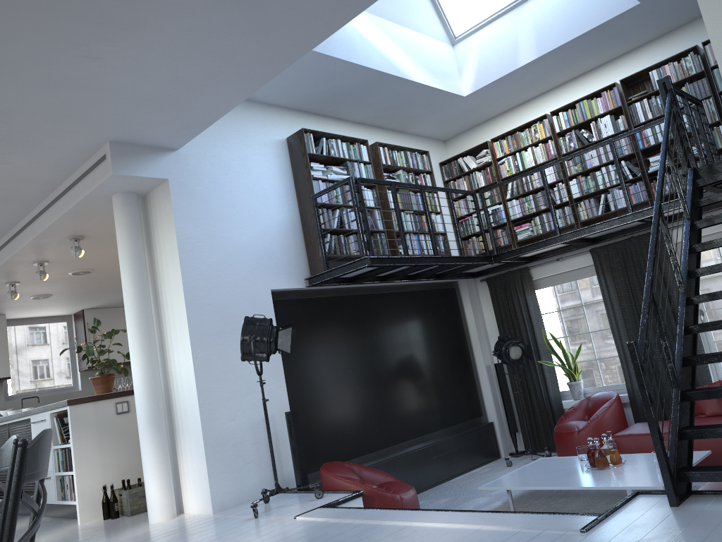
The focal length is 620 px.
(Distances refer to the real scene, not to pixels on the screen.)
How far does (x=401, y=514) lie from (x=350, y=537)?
414 millimetres

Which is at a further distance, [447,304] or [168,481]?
[447,304]

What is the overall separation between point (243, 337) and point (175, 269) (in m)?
1.08

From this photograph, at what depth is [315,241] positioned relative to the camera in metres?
6.69

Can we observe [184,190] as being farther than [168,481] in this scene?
Yes

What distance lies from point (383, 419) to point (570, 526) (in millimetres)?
4125

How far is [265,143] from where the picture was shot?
6.81 metres

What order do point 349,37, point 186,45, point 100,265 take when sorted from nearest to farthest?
point 186,45
point 349,37
point 100,265

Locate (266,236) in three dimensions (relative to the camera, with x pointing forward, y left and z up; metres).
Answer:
(6.48, 0.98, 0.10)

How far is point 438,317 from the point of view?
27.2ft

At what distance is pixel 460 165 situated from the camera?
885 cm

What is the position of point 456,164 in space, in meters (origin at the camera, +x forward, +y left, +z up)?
(8.85, -1.35, 1.15)

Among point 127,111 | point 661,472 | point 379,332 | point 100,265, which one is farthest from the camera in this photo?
point 100,265

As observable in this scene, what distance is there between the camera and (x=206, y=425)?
5450 millimetres

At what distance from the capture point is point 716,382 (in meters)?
6.33

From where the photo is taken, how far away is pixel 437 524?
3620 mm

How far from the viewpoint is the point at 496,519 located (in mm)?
3476

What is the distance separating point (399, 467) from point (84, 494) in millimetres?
3259

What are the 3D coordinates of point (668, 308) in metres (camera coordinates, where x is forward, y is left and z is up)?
(6.96, -3.43, -0.69)

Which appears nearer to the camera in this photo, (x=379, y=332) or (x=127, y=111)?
(x=127, y=111)

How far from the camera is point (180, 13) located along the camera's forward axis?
12.8 feet

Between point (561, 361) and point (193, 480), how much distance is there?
470 centimetres

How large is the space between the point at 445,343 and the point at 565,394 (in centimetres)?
166
